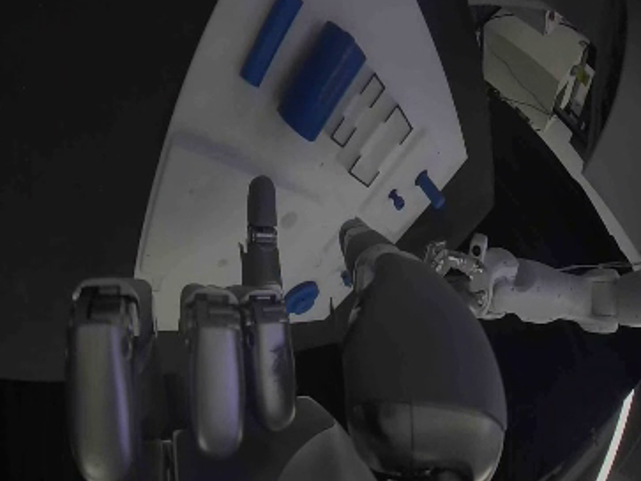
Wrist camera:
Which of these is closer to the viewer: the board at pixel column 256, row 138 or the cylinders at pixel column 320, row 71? The cylinders
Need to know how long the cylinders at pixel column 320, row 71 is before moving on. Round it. Roughly 2 in
